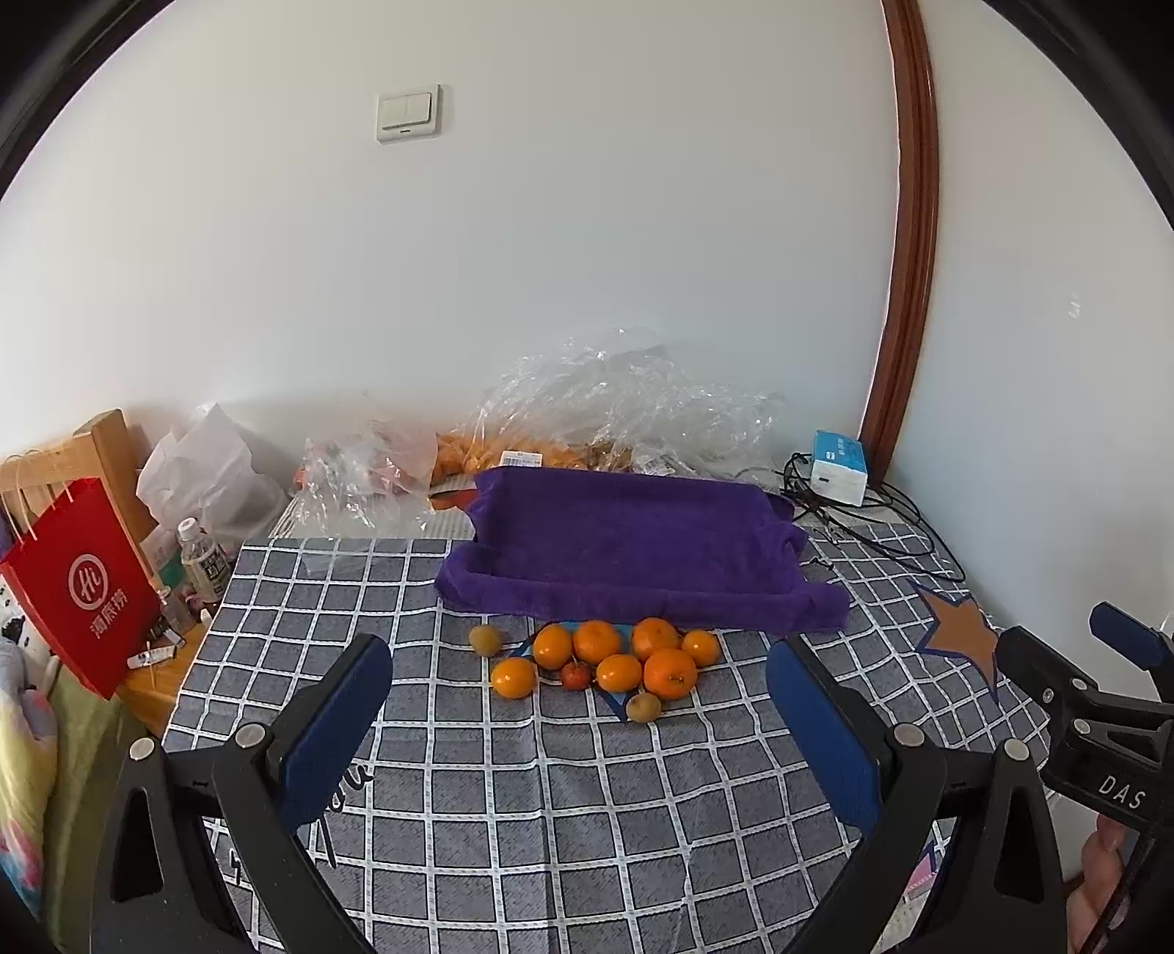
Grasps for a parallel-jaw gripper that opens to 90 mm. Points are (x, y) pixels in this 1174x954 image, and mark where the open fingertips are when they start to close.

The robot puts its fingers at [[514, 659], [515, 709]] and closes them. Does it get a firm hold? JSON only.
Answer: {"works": true}

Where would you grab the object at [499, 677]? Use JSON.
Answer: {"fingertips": [[511, 714], [514, 655]]}

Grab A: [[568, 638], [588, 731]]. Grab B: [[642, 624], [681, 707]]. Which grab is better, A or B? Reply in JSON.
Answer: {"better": "B", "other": "finger_hits_object"}

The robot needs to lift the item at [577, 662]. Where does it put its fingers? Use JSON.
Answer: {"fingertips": [[621, 631], [707, 690]]}

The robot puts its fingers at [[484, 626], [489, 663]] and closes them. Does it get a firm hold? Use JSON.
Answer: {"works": true}

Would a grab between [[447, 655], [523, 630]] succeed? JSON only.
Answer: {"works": true}

